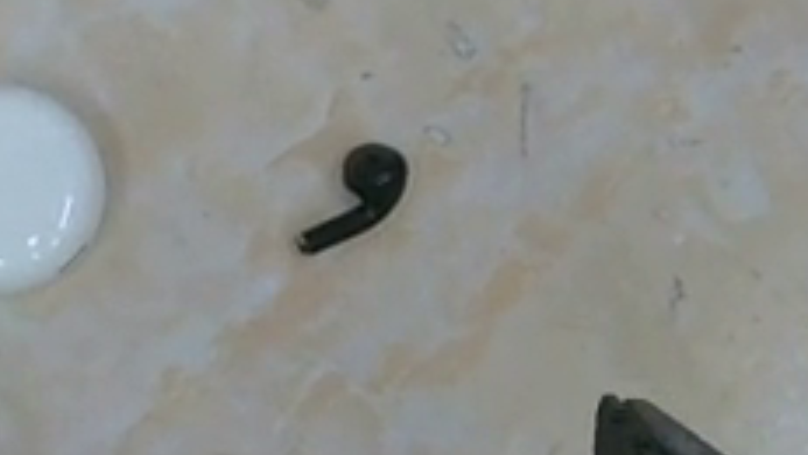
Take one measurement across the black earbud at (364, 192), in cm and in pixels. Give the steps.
Actual span ≈ 2.7 cm
Edges: (334, 243), (392, 147)
Apparent span = √((392 - 334)² + (243 - 147)²) = 112 px
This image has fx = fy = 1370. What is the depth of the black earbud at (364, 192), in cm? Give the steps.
Depth = focal length × actual span / apparent span = 1370 × 2.7 / 112 = 33.0 cm
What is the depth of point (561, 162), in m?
0.332
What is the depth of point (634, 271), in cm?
32.6
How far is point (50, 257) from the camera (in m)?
0.314
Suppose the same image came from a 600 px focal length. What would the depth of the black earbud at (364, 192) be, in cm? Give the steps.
Depth = focal length × actual span / apparent span = 600 × 2.7 / 112 = 14.5 cm
